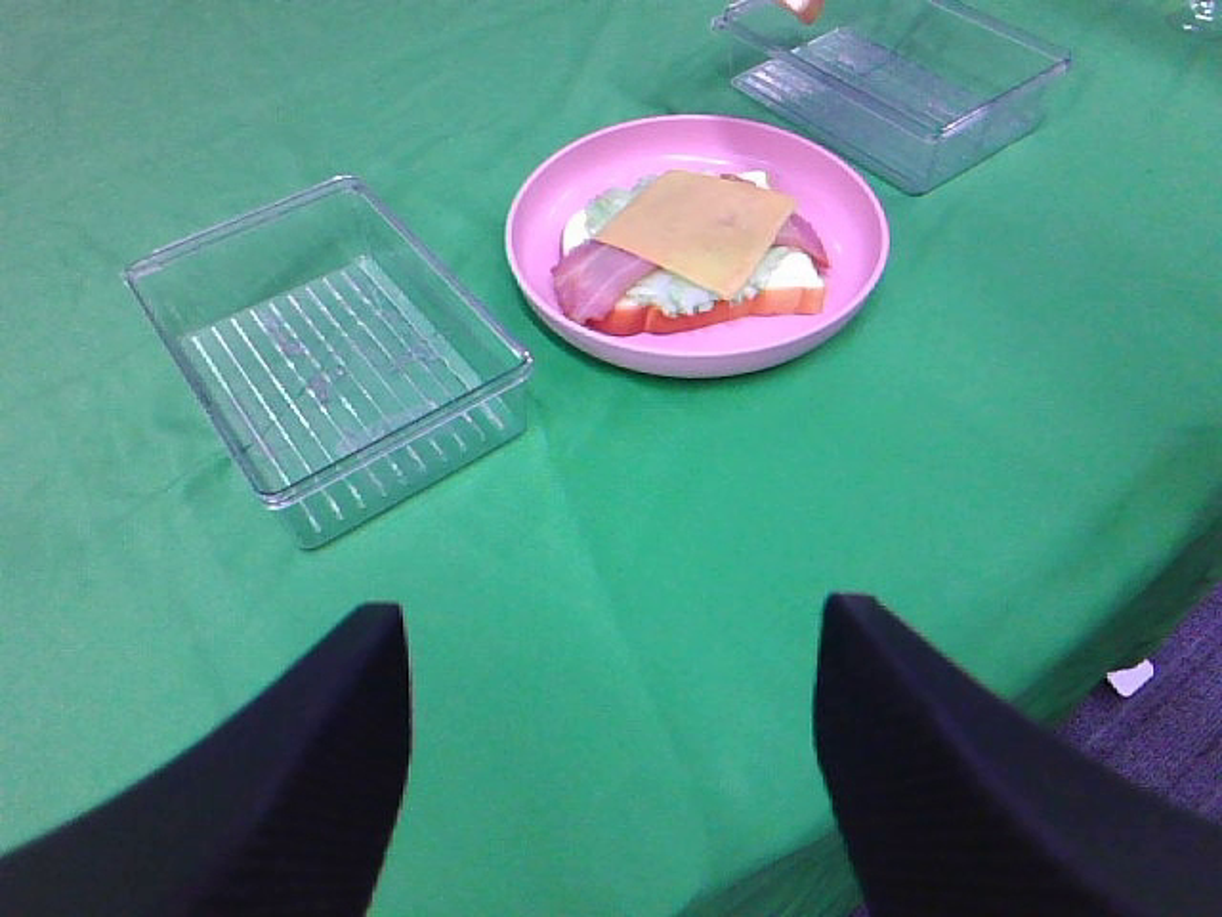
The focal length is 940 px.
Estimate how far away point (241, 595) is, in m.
0.415
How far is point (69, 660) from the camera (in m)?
0.398
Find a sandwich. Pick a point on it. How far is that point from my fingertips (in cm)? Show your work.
Where the fingertips would meet: pixel (606, 664), depth ≈ 12.1 cm
Sandwich: pixel (673, 253), depth ≈ 50.4 cm
Forward = object depth − fingertip depth = 50.4 − 12.1 = 38.3 cm
Right of the fingertips ≈ 3.5 cm
Down from the fingertips ≈ -12.0 cm
Total distance = √(forward² + right² + down²) = √(38.3² + 3.5² + (-12.0)²) = 40.3 cm
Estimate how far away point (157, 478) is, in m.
0.458
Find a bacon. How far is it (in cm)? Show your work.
Pixel: (596, 272)
Edges: (561, 307), (622, 251)
Size in pixels = √((622 − 561)² + (307 − 251)²) = 83 px
True size ≈ 4.4 cm
Depth = focal length × true size / size in pixels = 940 × 4.4 / 83 = 49.8 cm
